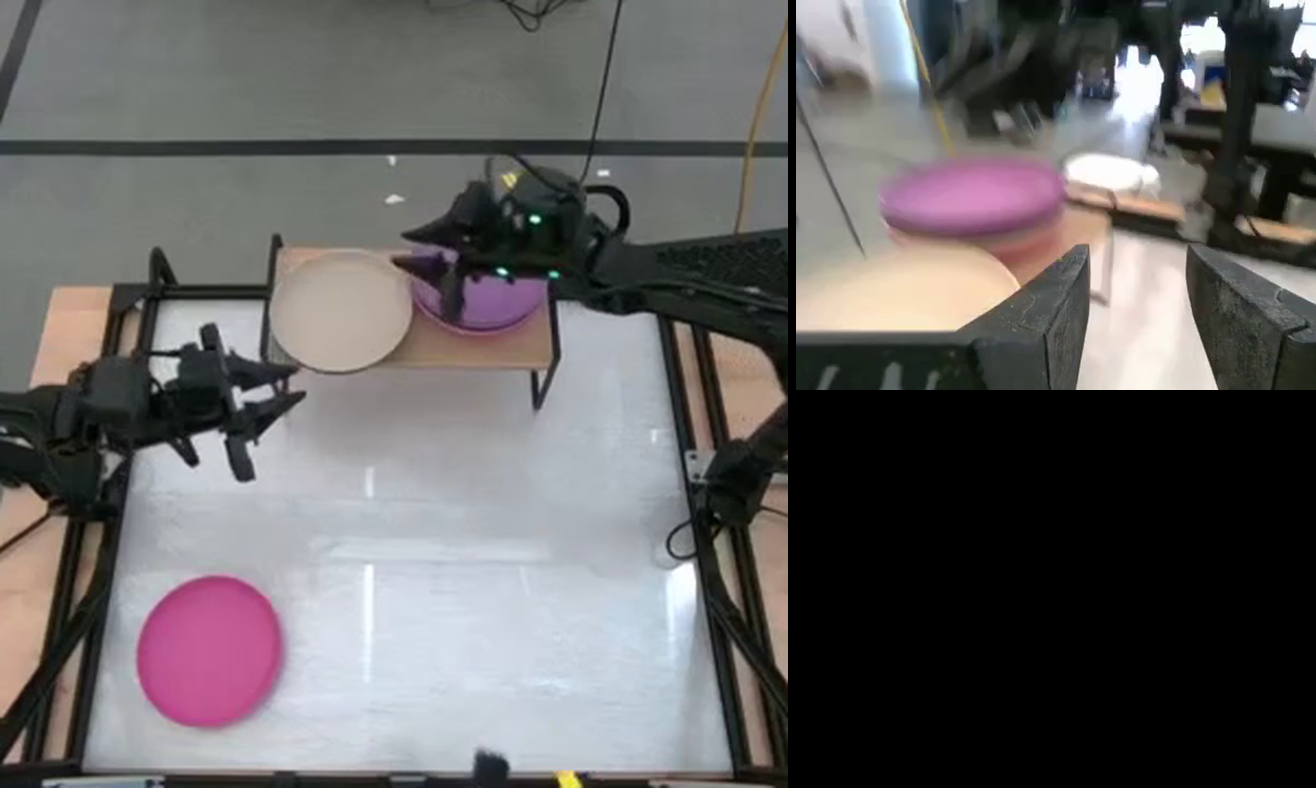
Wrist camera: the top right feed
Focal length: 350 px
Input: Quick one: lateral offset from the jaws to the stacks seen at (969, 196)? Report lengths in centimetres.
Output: 16.4 centimetres to the left
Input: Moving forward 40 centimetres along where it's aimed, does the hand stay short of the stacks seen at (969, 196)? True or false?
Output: false
